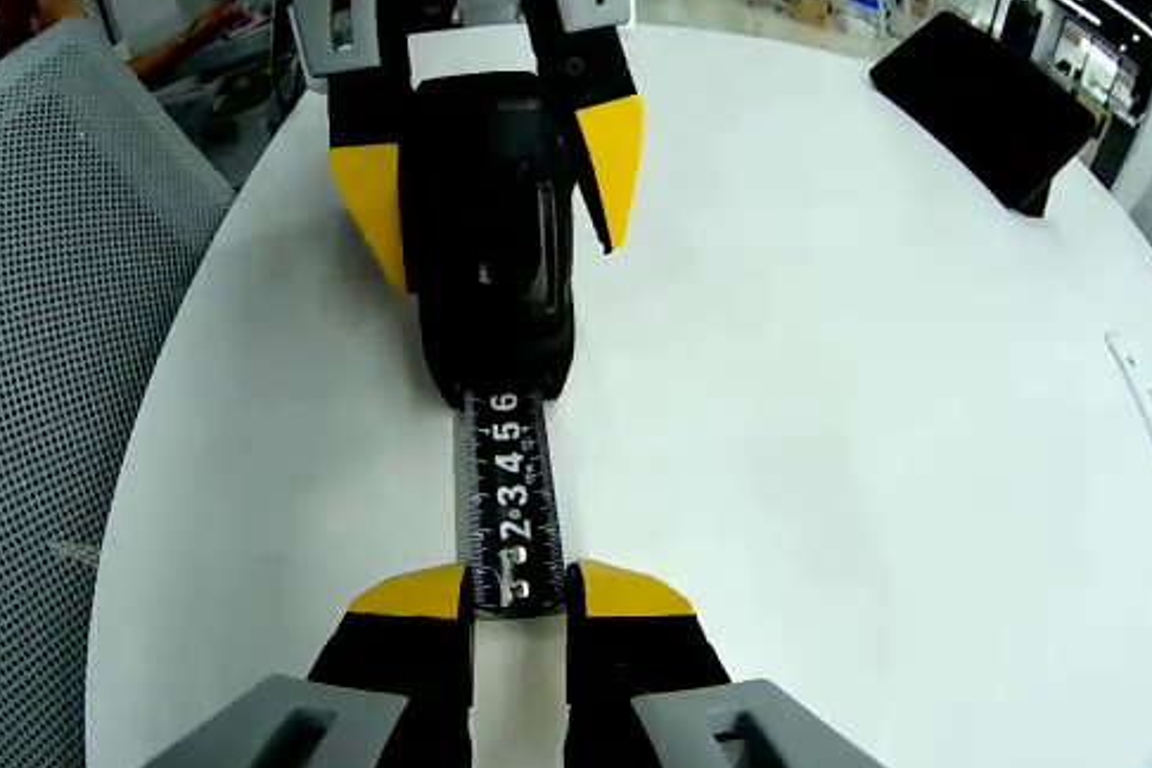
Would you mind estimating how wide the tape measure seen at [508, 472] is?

I'd say 2.3 cm.

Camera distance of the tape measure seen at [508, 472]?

The depth is 13.3 cm.

